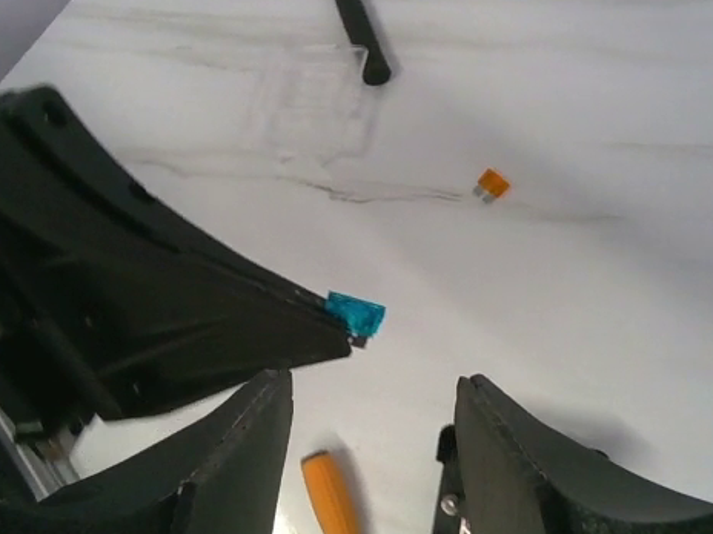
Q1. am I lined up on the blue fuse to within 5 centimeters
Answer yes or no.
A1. Yes

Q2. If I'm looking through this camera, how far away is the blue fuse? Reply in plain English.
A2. Close to 19.2 centimeters.

